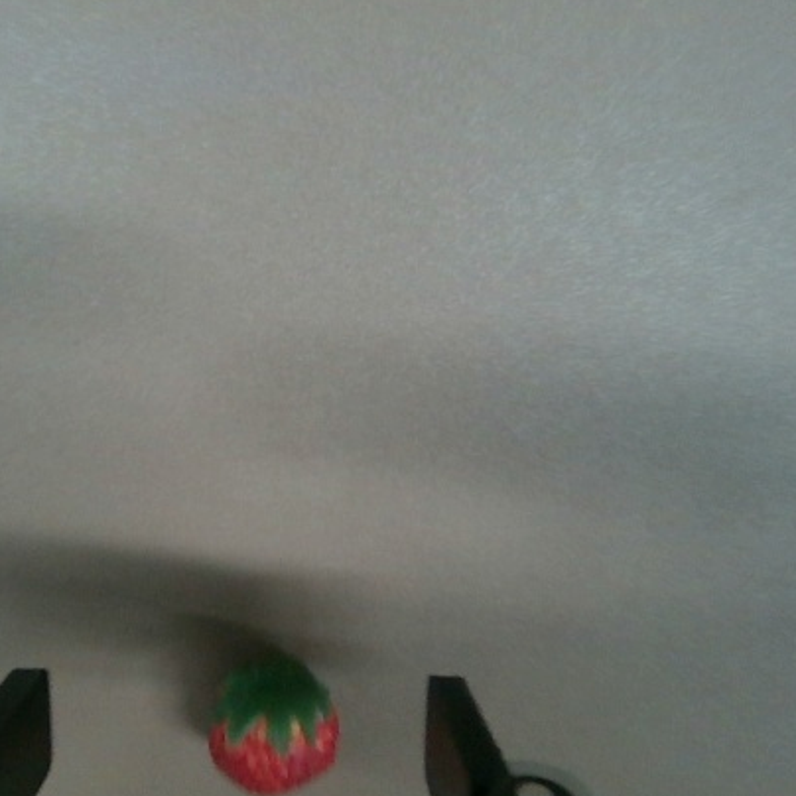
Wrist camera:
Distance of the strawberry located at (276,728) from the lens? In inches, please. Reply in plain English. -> Maybe 6.7 inches.
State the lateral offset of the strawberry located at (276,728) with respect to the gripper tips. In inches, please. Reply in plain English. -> 0.3 inches to the right.
